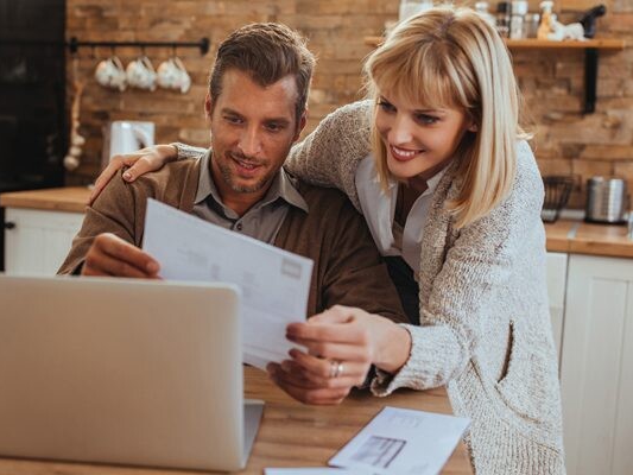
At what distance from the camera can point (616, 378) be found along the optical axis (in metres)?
2.70

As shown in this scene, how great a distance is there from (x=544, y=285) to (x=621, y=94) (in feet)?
5.14

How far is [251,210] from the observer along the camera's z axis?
1854 mm

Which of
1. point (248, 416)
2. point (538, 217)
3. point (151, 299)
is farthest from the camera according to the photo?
point (538, 217)

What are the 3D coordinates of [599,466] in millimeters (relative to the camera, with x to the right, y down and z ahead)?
(845, 684, 2741)

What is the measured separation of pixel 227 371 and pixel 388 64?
2.48 feet

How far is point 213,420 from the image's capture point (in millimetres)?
1027

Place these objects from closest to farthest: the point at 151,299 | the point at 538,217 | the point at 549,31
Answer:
the point at 151,299
the point at 538,217
the point at 549,31

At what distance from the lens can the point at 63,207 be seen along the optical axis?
124 inches

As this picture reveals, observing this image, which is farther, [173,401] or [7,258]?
[7,258]

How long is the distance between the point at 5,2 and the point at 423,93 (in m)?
2.27

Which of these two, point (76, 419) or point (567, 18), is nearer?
point (76, 419)

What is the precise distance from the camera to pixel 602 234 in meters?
2.81

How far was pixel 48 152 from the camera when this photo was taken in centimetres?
361

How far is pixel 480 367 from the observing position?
5.18ft

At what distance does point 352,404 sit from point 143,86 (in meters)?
2.58

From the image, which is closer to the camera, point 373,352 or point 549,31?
point 373,352

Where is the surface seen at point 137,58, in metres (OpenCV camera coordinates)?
(-0.74, -0.74, 3.69)

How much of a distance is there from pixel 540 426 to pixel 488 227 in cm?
40

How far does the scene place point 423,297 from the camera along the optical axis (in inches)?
62.3

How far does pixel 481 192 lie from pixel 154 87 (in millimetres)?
2380

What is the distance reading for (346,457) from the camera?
110cm

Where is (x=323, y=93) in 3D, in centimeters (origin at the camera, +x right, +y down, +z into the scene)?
(3, -55, 348)
